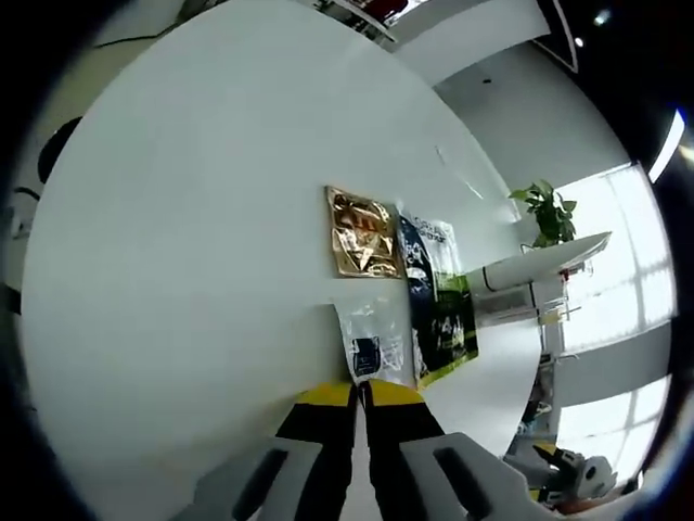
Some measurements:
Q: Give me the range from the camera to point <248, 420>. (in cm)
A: 7.3
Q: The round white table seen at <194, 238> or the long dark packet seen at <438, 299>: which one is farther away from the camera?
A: long dark packet
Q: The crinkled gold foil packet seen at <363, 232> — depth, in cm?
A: 14.6
